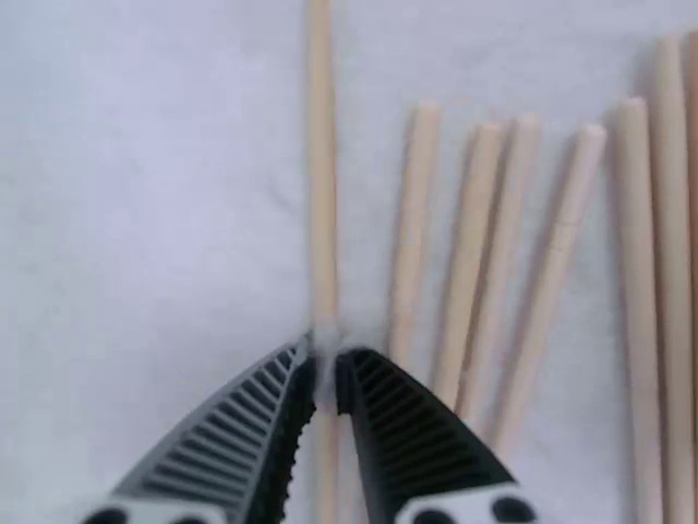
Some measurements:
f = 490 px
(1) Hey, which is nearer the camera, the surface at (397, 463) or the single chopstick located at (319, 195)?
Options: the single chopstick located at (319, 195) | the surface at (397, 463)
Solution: the surface at (397, 463)
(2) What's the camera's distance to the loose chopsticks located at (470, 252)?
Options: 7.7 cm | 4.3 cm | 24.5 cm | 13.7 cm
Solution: 13.7 cm
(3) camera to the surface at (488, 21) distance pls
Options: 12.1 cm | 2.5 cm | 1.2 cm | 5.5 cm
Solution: 12.1 cm
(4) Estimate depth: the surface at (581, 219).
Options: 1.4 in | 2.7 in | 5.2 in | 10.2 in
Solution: 5.2 in
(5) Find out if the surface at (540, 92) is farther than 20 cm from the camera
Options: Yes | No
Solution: No
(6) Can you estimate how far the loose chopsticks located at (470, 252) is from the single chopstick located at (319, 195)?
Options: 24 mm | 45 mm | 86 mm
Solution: 45 mm
